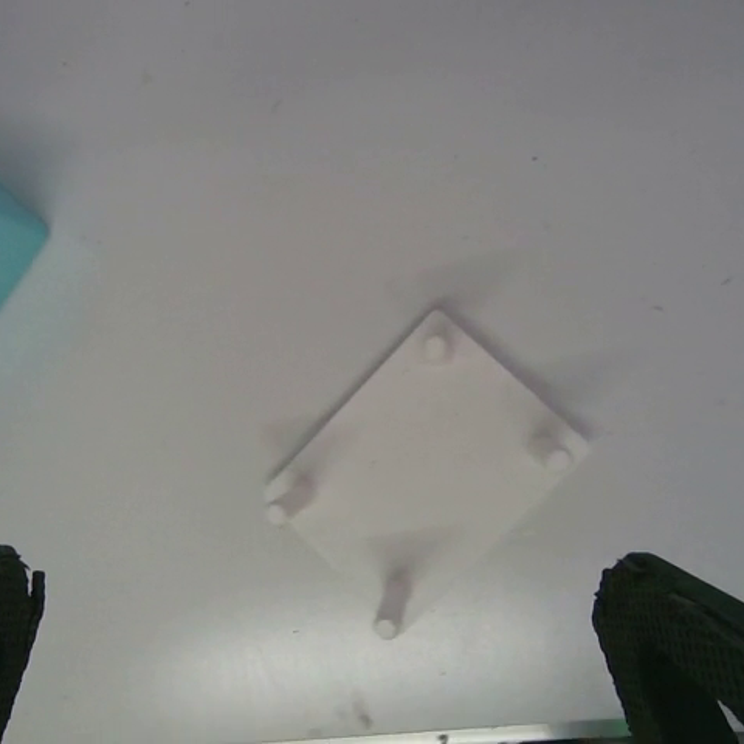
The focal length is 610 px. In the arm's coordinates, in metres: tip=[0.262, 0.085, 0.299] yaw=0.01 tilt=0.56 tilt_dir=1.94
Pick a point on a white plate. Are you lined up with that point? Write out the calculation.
White plate: pixel (430, 450)
Spot straight below the gripper: (413, 457)
Offset right in the picture ≈ 0.010 m
Offset up in the picture ≈ 0.004 m
Picture right, in the arm's axes = (cos(yaw), sin(yaw)) = (cos(0.01), sin(0.01)) = (1.000, 0.010)
Picture up, in the arm's axes = (-sin(yaw), cos(yaw)) = (-0.010, 1.000)
Move = offset right * picture right + offset up * picture up = 0.010 * (1.000, 0.010) + 0.004 * (-0.010, 1.000) = (0.010, 0.004) m
New position = tip + move = (0.262, 0.085) + (0.010, 0.004) = (0.272, 0.089) m
Length of the move = sqrt(0.010^2 + 0.004^2) = 0.011 m
Lined up (within 0.02 m)? 0.011 < 0.02, so yes
